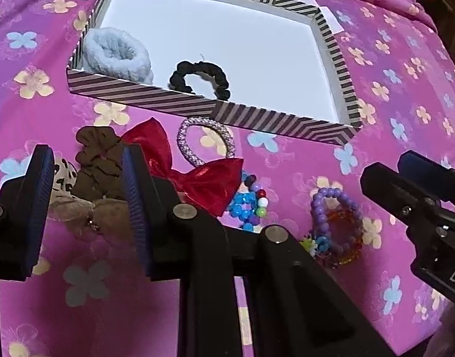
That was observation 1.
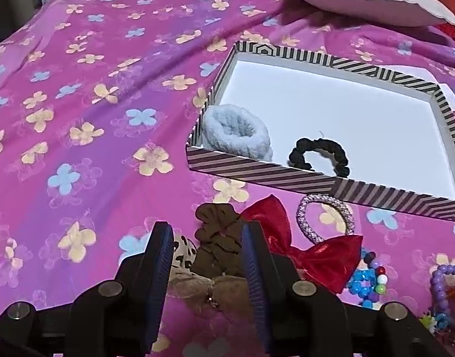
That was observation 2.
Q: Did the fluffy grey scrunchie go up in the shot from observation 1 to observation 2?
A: no
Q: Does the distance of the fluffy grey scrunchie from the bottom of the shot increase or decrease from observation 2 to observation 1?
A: increase
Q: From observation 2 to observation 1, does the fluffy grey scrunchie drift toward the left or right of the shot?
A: left
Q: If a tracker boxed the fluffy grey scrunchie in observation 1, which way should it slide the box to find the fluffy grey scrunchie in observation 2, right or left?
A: right
